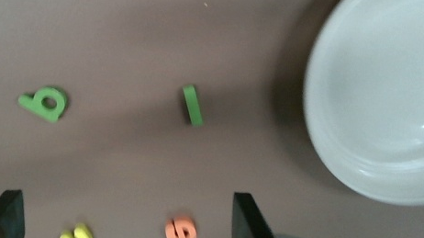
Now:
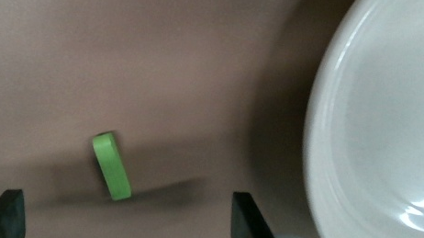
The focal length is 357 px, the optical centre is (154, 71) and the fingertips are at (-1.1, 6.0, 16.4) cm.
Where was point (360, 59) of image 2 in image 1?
[335, 46]
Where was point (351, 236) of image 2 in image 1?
[336, 155]
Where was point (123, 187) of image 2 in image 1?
[199, 118]
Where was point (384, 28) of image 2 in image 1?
[349, 27]
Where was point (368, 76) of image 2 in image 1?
[342, 56]
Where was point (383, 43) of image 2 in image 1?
[349, 36]
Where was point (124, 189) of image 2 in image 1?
[200, 119]
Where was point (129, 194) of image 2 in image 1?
[202, 123]
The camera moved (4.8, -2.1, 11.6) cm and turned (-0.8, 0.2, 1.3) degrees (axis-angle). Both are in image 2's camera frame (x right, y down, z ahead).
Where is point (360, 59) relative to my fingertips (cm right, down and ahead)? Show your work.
In image 1: (335, 46)
Lens distortion: small
With the camera's turn undone = (335, 46) rotated by (0.8, -0.2, -1.3) degrees = (333, 37)
Shift in x = 333 - 360 = -27 px
Pixels from centre = 333 - 154 = 179 px
Depth = (focal length × move right - pixels from centre × move ahead) / shift = (357 × 4.8 - 179 × 11.6) / (-27) = (1713.6 - 2076.4) / (-27) = -362.8 / (-27) = 13.4 cm
Right of the camera = (x - centre x) × depth / focal length = (360 - 154) × 13.4 / 357 = 7.7 cm
Down from the camera = (y - centre y) × depth / focal length = (59 - 71) × 13.4 / 357 = -0.5 cm
From the fingertips = (right, down, depth) - fingertips = (7.7, -0.5, 13.4) - (-1.1, 6.0, 16.4) = (8.8, -6.5, -3.0) cm
Would the fingertips close on that exact spot? no
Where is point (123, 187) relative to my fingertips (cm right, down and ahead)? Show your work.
In image 1: (199, 118)
Lens distortion: small
With the camera's turn undone = (199, 118) rotated by (0.8, -0.2, -1.3) degrees = (199, 112)
Shift in x = 199 - 123 = 76 px
Pixels from centre = 199 - 154 = 45 px
Depth = (focal length × move right - pixels from centre × move ahead) / shift = (357 × 4.8 - 45 × 11.6) / 76 = (1713.6 - 522) / 76 = 1191.6 / 76 = 15.7 cm
Right of the camera = (x - centre x) × depth / focal length = (123 - 154) × 15.7 / 357 = -1.4 cm
Down from the camera = (y - centre y) × depth / focal length = (187 - 71) × 15.7 / 357 = 5.1 cm
From the fingertips = (right, down, depth) - fingertips = (-1.4, 5.1, 15.7) - (-1.1, 6.0, 16.4) = (-0.3, -0.9, -0.7) cm
Would the fingertips close on that exact spot? yes
